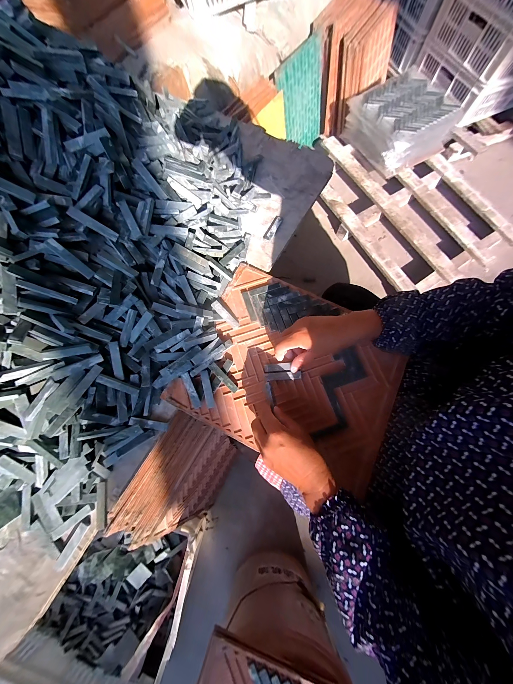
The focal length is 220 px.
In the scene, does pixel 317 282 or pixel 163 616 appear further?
pixel 317 282

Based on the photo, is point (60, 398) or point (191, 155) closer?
point (60, 398)

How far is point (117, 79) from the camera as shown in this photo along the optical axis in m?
0.338

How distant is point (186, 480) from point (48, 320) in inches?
16.68

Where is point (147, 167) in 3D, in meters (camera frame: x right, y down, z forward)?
(-0.174, -0.279, 0.354)

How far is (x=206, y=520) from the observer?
2.233 feet

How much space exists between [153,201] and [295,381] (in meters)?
0.376

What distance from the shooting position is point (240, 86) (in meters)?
0.741

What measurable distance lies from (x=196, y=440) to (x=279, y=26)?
1.385 metres

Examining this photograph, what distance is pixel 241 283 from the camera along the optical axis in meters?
0.435

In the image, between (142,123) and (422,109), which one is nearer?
(142,123)

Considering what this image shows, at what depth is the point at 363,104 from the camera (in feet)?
2.838

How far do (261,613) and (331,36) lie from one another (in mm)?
1757

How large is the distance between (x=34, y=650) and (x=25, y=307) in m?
0.781

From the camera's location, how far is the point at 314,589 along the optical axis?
56.0 cm

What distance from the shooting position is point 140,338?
378mm

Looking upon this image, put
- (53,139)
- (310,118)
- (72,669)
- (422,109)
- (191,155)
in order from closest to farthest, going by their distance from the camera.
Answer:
(53,139)
(191,155)
(72,669)
(422,109)
(310,118)

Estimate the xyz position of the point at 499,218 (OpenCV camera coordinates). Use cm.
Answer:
(96.1, -49.1, 87.9)

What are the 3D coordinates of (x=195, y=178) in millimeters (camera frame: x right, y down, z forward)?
(-104, -280, 379)

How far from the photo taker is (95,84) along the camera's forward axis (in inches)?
12.17

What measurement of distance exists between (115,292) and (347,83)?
51.74 inches

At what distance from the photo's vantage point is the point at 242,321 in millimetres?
415

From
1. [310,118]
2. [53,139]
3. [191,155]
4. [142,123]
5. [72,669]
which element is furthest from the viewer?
[310,118]
